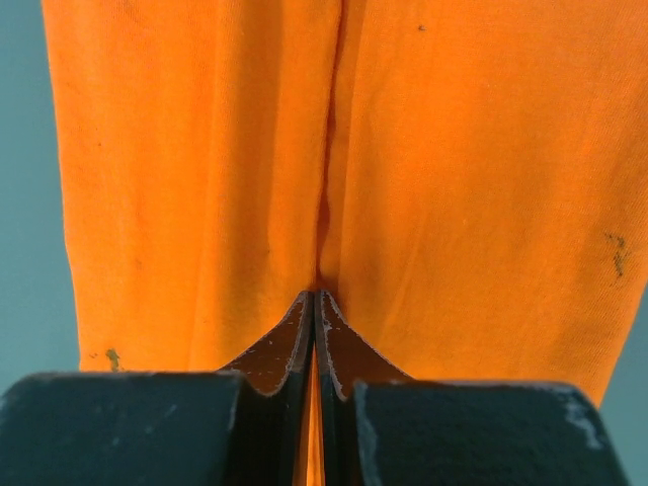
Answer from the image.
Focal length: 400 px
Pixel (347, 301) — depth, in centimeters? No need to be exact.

15 cm

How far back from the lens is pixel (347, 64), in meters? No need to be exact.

0.12 m

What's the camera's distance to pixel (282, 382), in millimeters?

67 mm

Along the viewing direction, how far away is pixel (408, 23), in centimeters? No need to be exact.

12 cm

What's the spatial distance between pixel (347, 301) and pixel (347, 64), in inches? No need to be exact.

3 in

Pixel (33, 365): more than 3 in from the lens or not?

yes

